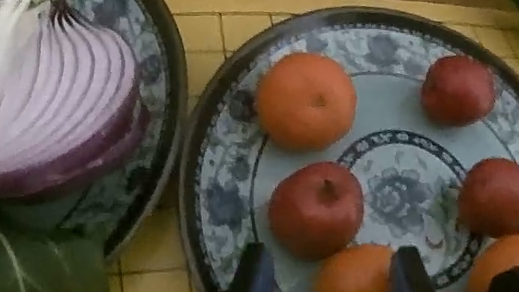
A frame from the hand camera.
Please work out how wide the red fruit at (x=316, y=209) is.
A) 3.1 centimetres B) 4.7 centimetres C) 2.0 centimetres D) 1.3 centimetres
A

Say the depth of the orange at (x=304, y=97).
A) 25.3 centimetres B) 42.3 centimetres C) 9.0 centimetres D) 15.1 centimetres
D

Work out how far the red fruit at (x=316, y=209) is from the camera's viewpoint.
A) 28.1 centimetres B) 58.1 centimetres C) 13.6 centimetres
C

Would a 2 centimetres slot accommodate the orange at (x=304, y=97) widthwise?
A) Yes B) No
B

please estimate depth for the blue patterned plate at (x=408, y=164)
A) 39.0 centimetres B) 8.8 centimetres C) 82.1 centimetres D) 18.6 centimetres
D

